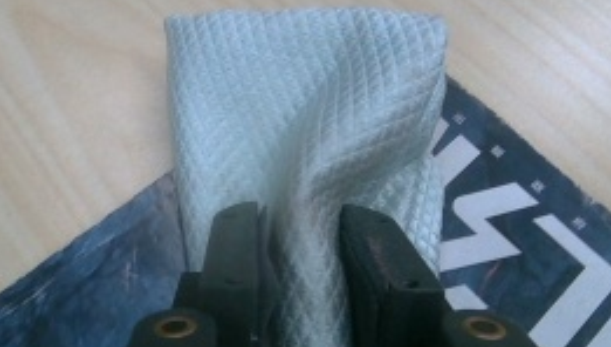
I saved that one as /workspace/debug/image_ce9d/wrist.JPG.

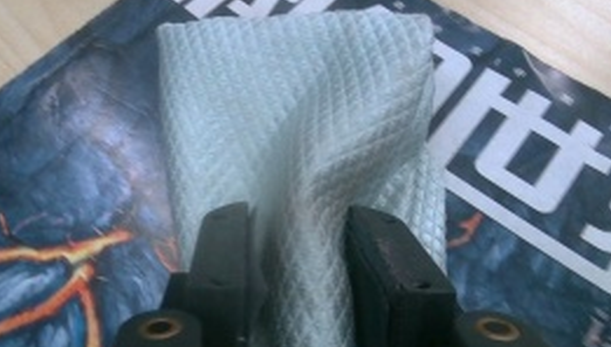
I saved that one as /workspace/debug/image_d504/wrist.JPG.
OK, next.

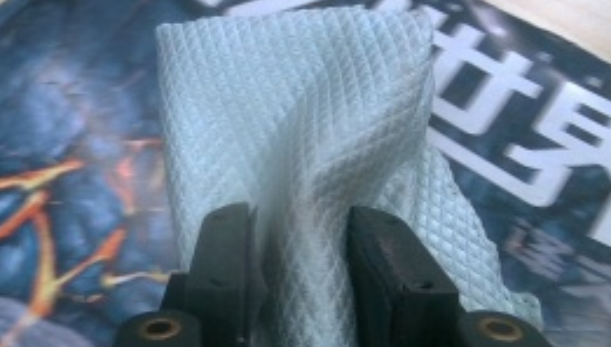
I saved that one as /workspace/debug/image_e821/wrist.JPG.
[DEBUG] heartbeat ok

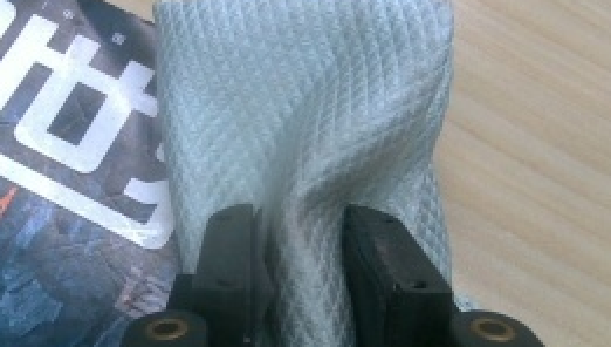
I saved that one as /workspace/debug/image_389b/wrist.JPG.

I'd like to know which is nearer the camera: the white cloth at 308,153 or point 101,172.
white cloth at 308,153
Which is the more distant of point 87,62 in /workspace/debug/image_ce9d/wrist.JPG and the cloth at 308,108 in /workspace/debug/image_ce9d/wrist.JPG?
point 87,62 in /workspace/debug/image_ce9d/wrist.JPG
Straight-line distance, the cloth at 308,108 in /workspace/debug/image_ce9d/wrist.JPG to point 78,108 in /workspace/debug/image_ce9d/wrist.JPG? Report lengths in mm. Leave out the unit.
68
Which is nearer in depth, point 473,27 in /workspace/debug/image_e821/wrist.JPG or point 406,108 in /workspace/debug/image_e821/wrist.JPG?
point 406,108 in /workspace/debug/image_e821/wrist.JPG
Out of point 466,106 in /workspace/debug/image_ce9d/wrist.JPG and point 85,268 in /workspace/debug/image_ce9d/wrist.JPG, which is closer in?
point 85,268 in /workspace/debug/image_ce9d/wrist.JPG
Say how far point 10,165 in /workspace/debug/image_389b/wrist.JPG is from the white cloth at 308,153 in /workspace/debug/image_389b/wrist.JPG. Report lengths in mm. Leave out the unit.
78
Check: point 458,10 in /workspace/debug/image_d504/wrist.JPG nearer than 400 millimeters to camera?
Yep
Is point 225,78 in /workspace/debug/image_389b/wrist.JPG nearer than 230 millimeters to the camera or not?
Yep
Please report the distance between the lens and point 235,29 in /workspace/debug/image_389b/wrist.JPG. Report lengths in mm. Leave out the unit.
104
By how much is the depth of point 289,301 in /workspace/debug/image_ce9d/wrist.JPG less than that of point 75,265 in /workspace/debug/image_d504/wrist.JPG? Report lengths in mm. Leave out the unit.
28
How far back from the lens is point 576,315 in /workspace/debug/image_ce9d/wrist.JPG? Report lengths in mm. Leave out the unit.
130
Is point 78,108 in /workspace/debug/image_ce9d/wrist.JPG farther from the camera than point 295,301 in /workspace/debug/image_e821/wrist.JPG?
Yep
